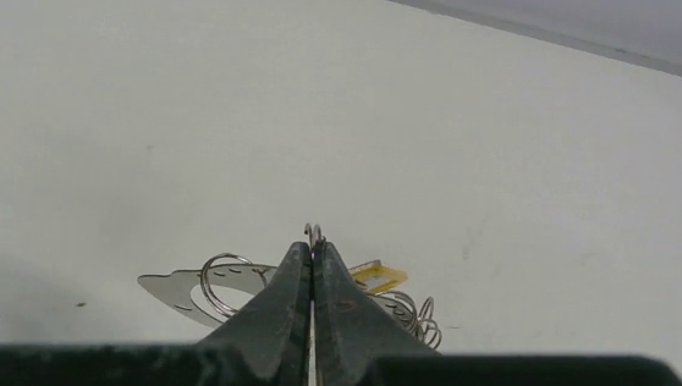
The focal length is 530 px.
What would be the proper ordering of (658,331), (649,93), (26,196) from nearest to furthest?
1. (658,331)
2. (26,196)
3. (649,93)

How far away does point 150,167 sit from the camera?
0.51 meters

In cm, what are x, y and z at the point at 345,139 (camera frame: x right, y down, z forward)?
(0.3, -5.3, 52.8)

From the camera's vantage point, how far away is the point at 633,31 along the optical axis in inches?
23.01

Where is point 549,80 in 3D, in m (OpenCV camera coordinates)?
(0.223, -0.121, 0.573)

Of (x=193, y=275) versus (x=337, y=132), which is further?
(x=337, y=132)

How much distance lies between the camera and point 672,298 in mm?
453

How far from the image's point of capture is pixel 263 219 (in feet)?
1.58

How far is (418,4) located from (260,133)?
259 mm

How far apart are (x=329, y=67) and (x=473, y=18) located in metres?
0.18

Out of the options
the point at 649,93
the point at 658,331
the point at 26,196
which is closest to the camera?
the point at 658,331

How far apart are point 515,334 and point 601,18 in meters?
0.37

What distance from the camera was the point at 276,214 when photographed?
484 mm

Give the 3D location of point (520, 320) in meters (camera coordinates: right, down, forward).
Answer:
(0.147, 0.105, 0.441)

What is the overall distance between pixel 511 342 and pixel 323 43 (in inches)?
14.49

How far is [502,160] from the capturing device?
52.0cm

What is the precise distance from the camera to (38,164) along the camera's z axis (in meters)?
0.50

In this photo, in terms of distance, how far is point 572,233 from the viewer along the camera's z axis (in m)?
0.48

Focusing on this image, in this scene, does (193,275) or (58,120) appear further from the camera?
(58,120)

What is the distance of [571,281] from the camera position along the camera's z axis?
18.07 inches

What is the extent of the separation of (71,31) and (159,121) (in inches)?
7.17

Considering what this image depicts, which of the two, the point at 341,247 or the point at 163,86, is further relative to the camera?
the point at 163,86

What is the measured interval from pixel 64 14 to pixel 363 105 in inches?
14.91
